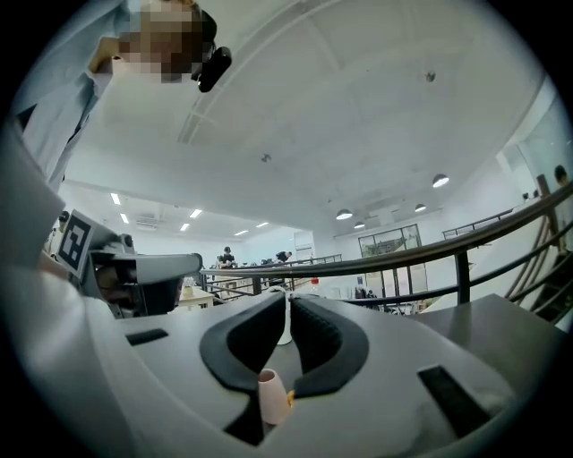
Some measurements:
Q: Where along the depth axis is the spot at (x=262, y=190), counting from the camera? Reply in plain English.
A: In camera coordinates, the spot at (x=262, y=190) has a depth of 3.41 meters.
Q: Report the depth value at the spot at (x=361, y=162). Reply in plain English.
A: In camera coordinates, the spot at (x=361, y=162) has a depth of 3.29 meters.
Q: I'd like the distance from the camera to the spot at (x=256, y=110). Reply in plain English.
A: The spot at (x=256, y=110) lies at roughly 1.89 meters from the camera.
Q: Estimate the distance from the camera to the spot at (x=334, y=187). Reply in plain English.
A: Looking through the camera, the spot at (x=334, y=187) is about 4.35 meters away.
Q: Of the spot at (x=389, y=219) and the spot at (x=282, y=174), which has the smaller depth? Reply in plain English.
A: From the camera's viewpoint, the closer of the spot at (x=389, y=219) and the spot at (x=282, y=174) is the spot at (x=282, y=174).
Q: Please report the distance between the lens and the spot at (x=221, y=199). Reply in plain English.
A: The z-distance from the camera to the spot at (x=221, y=199) is 2.59 meters.
Q: So how far is the spot at (x=221, y=199) from the spot at (x=262, y=190)? Reply in plain English.
A: distance from the spot at (x=221, y=199) to the spot at (x=262, y=190) is roughly 1.15 meters
